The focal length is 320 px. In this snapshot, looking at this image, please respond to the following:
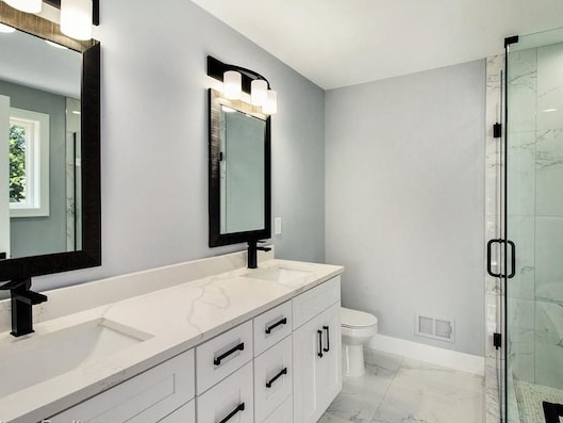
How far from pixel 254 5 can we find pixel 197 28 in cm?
34

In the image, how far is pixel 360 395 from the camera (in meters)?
2.13

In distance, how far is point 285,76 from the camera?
248 cm

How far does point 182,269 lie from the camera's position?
1597 mm

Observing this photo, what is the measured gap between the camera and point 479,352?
7.89ft

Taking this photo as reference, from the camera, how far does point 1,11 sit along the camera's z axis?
1.05 metres

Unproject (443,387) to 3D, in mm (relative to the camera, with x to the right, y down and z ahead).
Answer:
(1143, 1239, 2224)

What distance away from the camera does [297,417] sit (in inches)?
59.7

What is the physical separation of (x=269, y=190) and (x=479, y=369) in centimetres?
208

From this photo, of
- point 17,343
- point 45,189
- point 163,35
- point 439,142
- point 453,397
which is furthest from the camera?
point 439,142

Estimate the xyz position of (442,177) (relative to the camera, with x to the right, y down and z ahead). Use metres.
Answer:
(1.29, -0.27, 2.53)

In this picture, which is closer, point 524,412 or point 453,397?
point 524,412

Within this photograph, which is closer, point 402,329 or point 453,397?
point 453,397

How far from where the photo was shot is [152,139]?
151 centimetres

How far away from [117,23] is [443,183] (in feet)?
7.83

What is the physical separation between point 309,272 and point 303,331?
0.42 metres

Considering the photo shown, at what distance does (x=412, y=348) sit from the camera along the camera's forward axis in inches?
104

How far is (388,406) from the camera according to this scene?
202 centimetres

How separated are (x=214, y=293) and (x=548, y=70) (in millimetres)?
2273

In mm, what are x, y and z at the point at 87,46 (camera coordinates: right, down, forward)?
(-769, -655, 1259)

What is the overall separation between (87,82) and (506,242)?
2.35 meters

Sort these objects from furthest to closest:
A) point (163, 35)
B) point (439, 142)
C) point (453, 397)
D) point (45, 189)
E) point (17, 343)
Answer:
point (439, 142) > point (453, 397) > point (163, 35) > point (45, 189) > point (17, 343)

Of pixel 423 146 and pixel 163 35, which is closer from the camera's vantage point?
pixel 163 35
